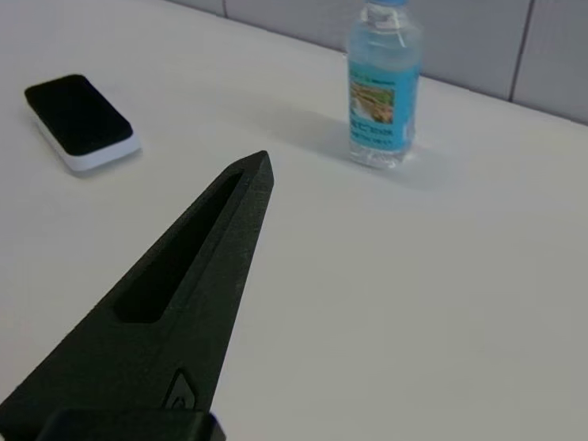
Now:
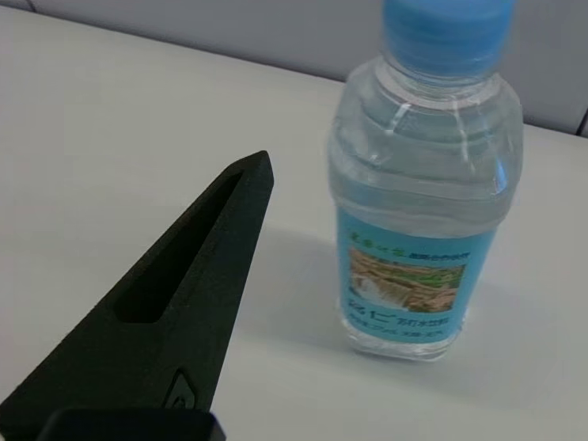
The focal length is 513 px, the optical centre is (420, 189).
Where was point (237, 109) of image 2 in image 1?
[323, 68]
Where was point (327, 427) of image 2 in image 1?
[333, 188]
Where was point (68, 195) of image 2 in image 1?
[232, 92]
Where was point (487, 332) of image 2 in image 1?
[425, 170]
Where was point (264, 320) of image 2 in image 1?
[315, 149]
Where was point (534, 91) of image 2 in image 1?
[490, 70]
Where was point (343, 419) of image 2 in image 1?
[342, 187]
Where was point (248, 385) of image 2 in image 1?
[301, 169]
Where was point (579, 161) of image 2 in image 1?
[512, 113]
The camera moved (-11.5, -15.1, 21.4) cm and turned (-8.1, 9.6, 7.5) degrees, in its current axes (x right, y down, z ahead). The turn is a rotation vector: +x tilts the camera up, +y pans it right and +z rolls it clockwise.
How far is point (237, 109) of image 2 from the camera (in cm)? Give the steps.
Match in image 1: (323, 68)
Lens distortion: small
With the camera's turn undone = (323, 68) rotated by (8.1, -9.6, -7.5) degrees = (202, 1)
Shift in y = 1 - 109 = -108 px
Pixels from centre = 1 - 189 = -188 px
Depth = (focal length · move down - pixels from centre · move ahead) / shift = (513 · (-15.1) - (-188) · 21.4) / (-108) = (-7746.3 - (-4023.2)) / (-108) = -3723.1 / (-108) = 34.5 cm
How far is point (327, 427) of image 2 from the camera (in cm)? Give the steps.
Match in image 1: (333, 188)
Lens distortion: small
With the camera's turn undone = (333, 188) rotated by (8.1, -9.6, -7.5) degrees = (236, 131)
Shift in y = 131 - 427 = -296 px
Pixels from centre = 131 - 189 = -58 px
Depth = (focal length · move down - pixels from centre · move ahead) / shift = (513 · (-15.1) - (-58) · 21.4) / (-296) = (-7746.3 - (-1241.2)) / (-296) = -6505.1 / (-296) = 22.0 cm
